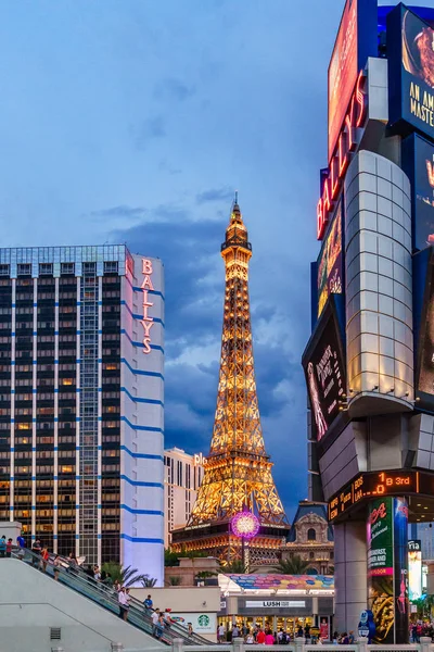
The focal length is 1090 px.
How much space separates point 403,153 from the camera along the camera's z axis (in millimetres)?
46781

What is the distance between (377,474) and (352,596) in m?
10.3

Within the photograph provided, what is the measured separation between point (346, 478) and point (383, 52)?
19.4 metres

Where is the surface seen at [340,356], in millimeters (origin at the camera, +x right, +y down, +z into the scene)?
(5215, 1310, 46281)

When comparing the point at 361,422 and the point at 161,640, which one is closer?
the point at 161,640

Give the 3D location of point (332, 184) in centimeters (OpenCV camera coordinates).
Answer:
(597, -732, 5650)

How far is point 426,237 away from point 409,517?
54.5 feet

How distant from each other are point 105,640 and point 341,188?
27508 mm

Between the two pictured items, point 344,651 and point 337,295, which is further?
point 337,295

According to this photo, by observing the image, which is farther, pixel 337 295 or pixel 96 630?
pixel 337 295

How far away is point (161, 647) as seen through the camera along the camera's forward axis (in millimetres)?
32406

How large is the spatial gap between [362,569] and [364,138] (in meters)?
20.5

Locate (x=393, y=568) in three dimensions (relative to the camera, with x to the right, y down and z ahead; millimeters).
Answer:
(6852, 9424, 42469)

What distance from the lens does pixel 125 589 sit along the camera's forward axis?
42.1 m

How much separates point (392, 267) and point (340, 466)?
37.8 ft

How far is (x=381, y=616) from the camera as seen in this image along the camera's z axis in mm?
42688

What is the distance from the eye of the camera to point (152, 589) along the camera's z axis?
212 ft

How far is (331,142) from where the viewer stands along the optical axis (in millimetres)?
58500

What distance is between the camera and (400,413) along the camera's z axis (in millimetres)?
44250

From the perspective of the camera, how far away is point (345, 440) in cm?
4809

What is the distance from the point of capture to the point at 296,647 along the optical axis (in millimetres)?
30250
